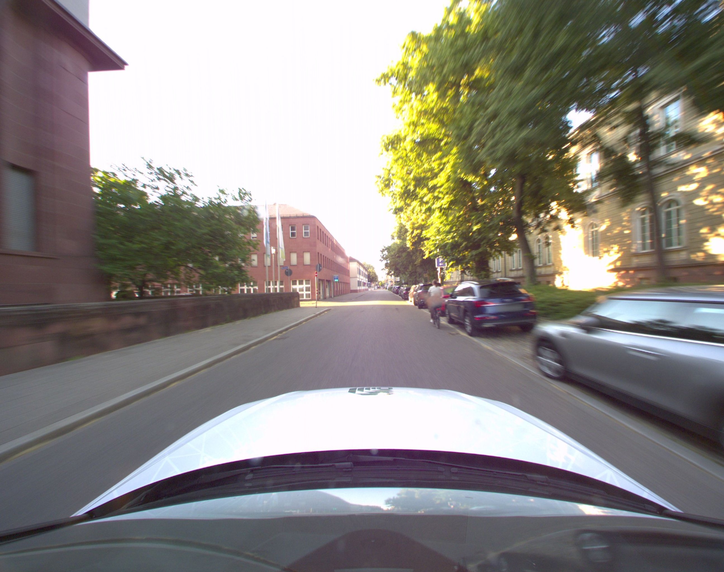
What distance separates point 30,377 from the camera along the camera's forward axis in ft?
15.2

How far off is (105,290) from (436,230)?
702 inches

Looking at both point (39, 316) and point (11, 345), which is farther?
point (39, 316)

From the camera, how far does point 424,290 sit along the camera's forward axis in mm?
18089

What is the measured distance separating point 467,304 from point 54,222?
12496 millimetres

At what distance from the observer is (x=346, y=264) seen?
59.0 meters

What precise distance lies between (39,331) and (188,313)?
3.86m

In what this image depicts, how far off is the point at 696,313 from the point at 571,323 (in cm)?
120

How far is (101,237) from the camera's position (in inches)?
354

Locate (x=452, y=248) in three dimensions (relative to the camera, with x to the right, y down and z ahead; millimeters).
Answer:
(5687, -2354, 17996)

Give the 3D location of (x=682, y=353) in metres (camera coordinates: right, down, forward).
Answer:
(2.89, 0.62, 2.49)

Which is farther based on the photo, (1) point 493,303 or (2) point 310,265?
(2) point 310,265

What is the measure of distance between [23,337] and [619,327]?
933 cm

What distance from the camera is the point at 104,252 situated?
9609 millimetres

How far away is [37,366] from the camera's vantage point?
502cm

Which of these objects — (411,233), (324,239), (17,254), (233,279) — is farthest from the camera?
(324,239)

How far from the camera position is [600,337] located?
3.36 meters

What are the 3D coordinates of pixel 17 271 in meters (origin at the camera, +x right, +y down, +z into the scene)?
(-9.02, -0.32, 6.98)

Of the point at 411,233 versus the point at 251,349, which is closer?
the point at 251,349

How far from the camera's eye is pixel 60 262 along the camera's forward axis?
7925 mm

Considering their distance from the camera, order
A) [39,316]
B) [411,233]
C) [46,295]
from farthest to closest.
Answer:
[411,233], [46,295], [39,316]

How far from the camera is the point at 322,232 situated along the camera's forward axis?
1319 inches

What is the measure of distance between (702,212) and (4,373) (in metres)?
28.9
